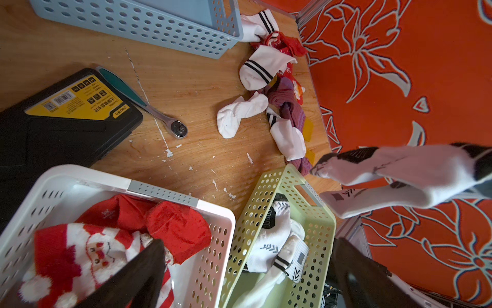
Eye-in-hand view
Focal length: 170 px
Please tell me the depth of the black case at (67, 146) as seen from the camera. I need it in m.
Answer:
0.203
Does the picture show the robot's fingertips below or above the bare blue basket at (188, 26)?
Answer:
below
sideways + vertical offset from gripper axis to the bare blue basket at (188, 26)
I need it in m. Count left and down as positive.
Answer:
+0.097, -0.128
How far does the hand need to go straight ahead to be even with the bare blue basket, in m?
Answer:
0.269
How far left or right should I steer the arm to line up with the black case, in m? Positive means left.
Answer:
+0.215
